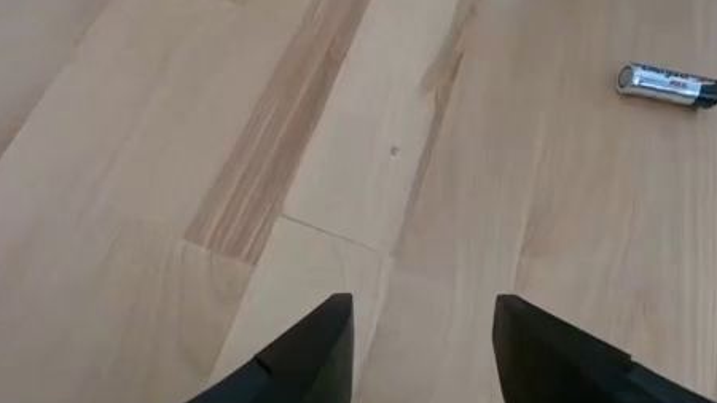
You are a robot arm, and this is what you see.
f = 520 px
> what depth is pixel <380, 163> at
209 millimeters.
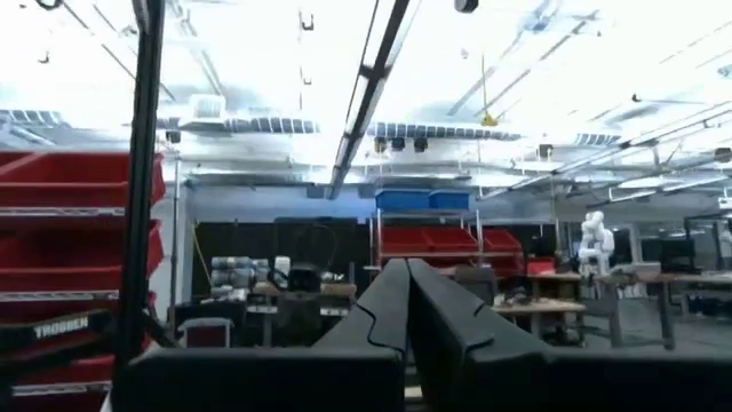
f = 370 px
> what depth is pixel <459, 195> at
3309 millimeters.
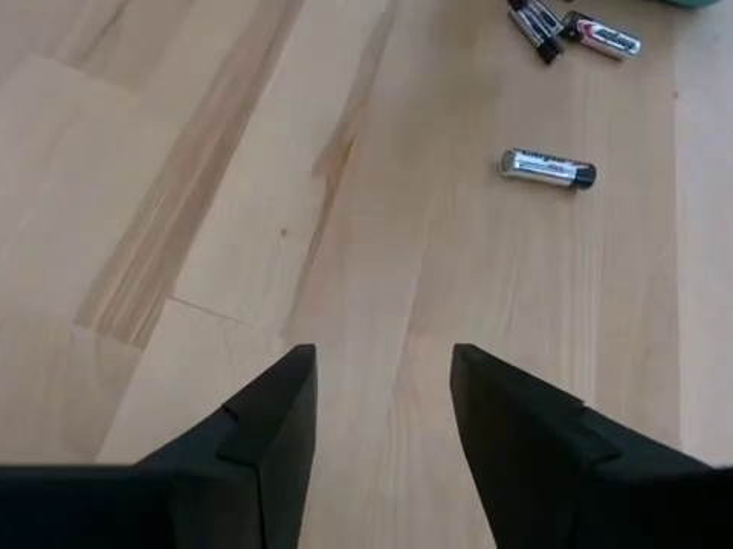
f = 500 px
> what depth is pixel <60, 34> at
208 millimeters.
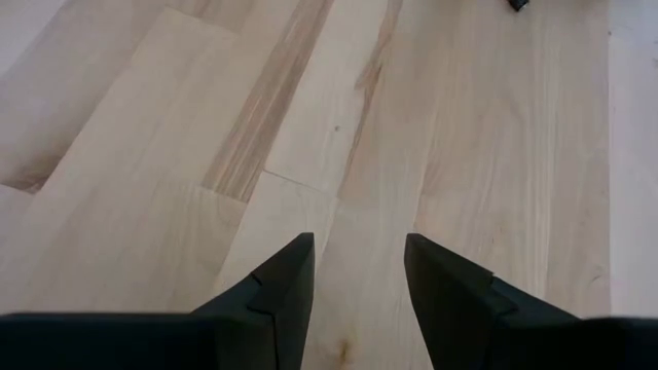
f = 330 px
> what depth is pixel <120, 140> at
179 millimeters.
